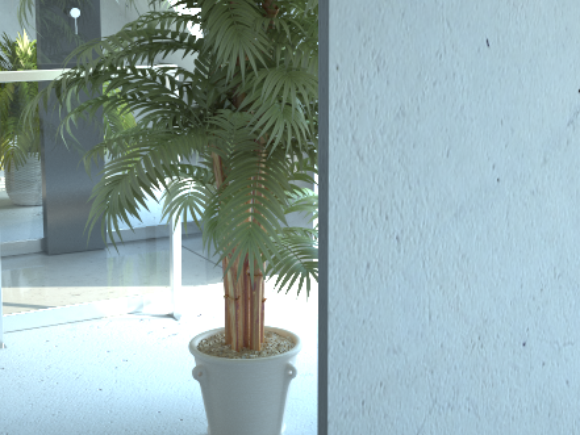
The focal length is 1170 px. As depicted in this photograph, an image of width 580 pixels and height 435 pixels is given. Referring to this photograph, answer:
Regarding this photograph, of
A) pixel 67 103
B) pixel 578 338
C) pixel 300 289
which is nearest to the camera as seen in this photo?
pixel 67 103

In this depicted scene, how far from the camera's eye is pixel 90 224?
5.21 ft

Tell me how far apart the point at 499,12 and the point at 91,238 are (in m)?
0.73

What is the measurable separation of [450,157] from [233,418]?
0.52m

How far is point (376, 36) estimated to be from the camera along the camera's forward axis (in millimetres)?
1720

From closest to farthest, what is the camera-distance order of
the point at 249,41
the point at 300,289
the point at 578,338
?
the point at 249,41
the point at 300,289
the point at 578,338

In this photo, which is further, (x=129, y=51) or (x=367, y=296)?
(x=367, y=296)

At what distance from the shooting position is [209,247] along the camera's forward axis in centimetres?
168

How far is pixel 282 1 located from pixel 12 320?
22.5 inches

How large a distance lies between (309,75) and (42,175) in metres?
0.41

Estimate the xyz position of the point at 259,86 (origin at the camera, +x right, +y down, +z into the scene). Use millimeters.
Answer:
(-43, -188, 1665)

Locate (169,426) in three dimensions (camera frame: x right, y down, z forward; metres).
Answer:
(-0.17, 0.30, 1.70)

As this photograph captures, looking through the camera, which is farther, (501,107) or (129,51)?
(501,107)

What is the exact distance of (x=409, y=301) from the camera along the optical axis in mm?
1840

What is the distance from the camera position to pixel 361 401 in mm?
1831

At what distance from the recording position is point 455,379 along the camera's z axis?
191 cm

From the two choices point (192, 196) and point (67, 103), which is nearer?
point (67, 103)

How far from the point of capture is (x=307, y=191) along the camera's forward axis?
1.73m

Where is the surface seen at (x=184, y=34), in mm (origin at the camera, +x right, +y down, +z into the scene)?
(-143, -250, 1596)

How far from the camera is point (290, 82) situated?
5.53ft

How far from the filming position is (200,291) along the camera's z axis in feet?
5.52

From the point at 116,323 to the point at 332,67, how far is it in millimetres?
475

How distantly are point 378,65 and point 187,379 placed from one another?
54 centimetres
